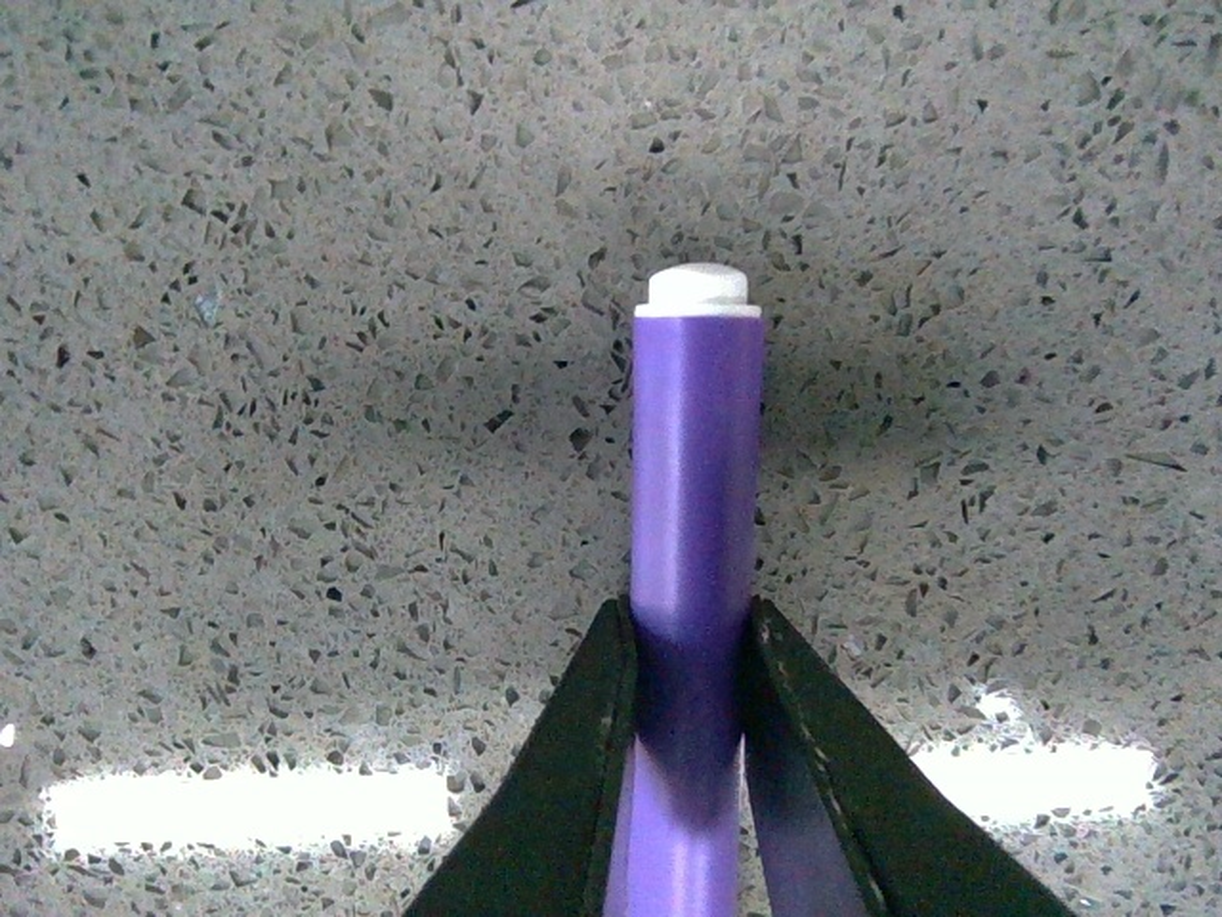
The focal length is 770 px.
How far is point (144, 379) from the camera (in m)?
0.102
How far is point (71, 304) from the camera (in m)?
0.101
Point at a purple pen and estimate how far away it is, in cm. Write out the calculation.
Position in the image: (697, 348)
Endpoints: (631, 588), (749, 594)
Size in pixels = √((749 − 631)² + (594 − 588)²) = 118 px
Actual size ≈ 1.4 cm
Distance = focal length × actual size ÷ size in pixels = 770 × 1.4 ÷ 118 = 9.1 cm
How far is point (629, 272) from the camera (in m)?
0.097
